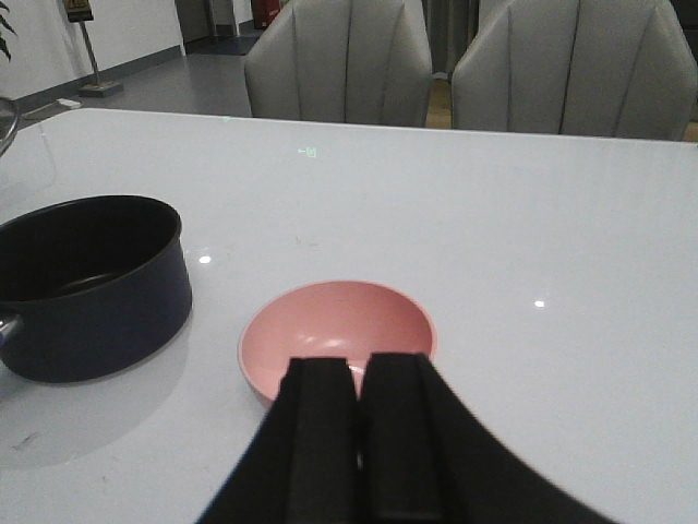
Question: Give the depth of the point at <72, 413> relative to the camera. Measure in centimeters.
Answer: About 39.6 cm from the camera.

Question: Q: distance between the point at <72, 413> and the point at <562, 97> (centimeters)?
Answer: The distance is about 113.2 cm.

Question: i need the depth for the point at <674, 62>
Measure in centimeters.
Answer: Around 101.6 cm.

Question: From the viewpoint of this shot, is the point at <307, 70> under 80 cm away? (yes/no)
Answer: No.

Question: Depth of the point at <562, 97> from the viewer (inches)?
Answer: It's about 46.7 in away.

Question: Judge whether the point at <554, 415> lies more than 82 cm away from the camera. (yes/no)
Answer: No.

